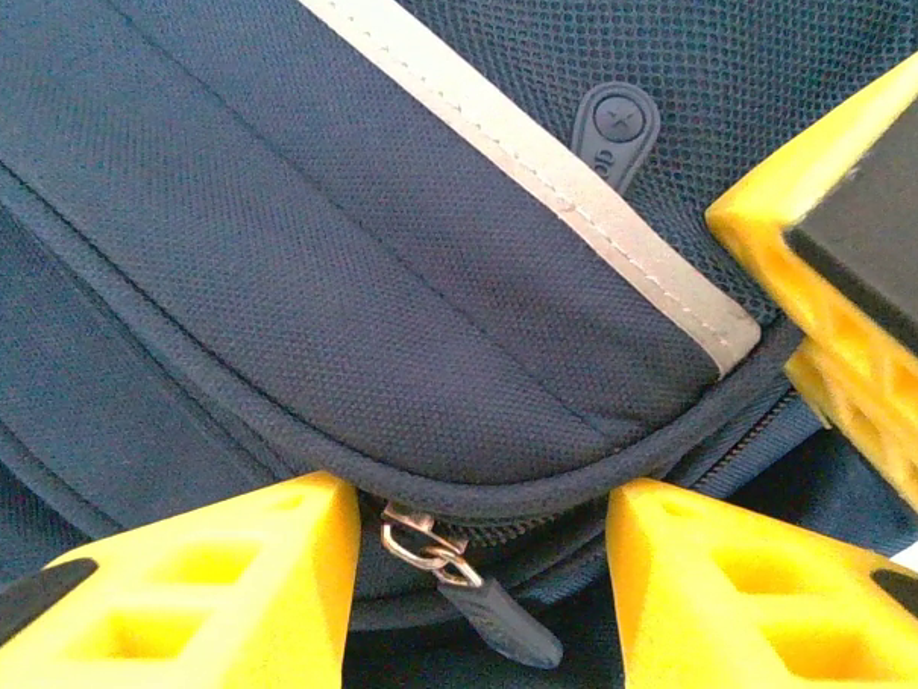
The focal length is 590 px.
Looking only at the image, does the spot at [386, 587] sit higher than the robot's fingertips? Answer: No.
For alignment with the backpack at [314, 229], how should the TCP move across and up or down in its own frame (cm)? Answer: The in-plane displacement from the gripper axis to the backpack at [314, 229] amounts to 2.5 cm to the left and 4.2 cm up.
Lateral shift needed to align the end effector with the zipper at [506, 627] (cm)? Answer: Roughly 0.4 cm to the right for the zipper at [506, 627].
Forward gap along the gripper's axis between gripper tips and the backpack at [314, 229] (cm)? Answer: Around 1.3 cm to go.
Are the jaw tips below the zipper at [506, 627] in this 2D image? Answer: No.
